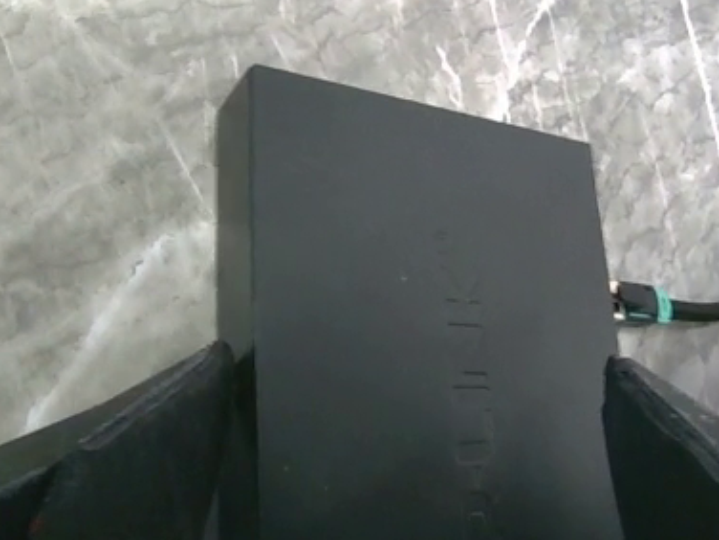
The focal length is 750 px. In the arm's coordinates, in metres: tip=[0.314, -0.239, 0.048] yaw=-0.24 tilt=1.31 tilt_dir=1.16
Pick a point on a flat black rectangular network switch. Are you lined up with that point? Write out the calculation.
Flat black rectangular network switch: at (412, 257)
Going straight down, the gripper lands at: (395, 378)
Gap right in the image ≈ 0.003 m
Gap up in the image ≈ 0.027 m
Image right, in the arm's axes = (cos(yaw), sin(yaw)) = (cos(-0.24), sin(-0.24)) = (0.971, -0.238)
Image up, in the arm's axes = (-sin(yaw), cos(yaw)) = (0.238, 0.971)
Move = gap right × image right + gap up × image up = 0.003 × (0.971, -0.238) + 0.027 × (0.238, 0.971) = (0.009, 0.026) m
Target = tip + move = (0.314, -0.239) + (0.009, 0.026) = (0.323, -0.213) m
Distance to move = √(0.009² + 0.026²) = 0.028 m
Lined up (within 0.02 m)? 0.028 ≥ 0.02, so no
